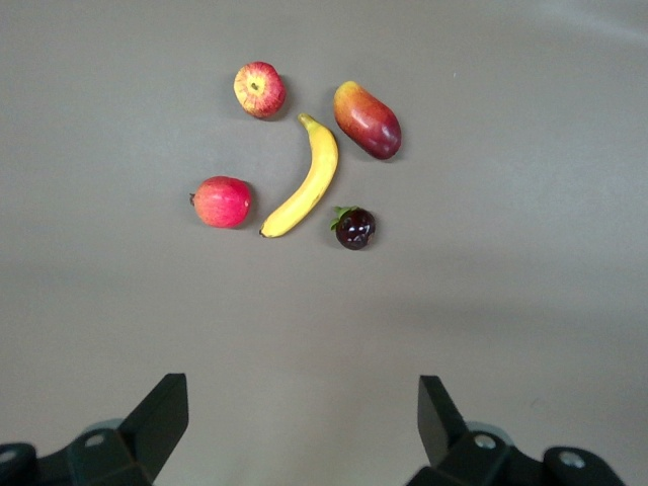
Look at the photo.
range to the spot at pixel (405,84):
58 centimetres
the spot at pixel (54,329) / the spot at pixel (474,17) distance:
82 centimetres
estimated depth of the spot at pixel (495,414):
63 centimetres
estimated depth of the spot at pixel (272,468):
67 centimetres
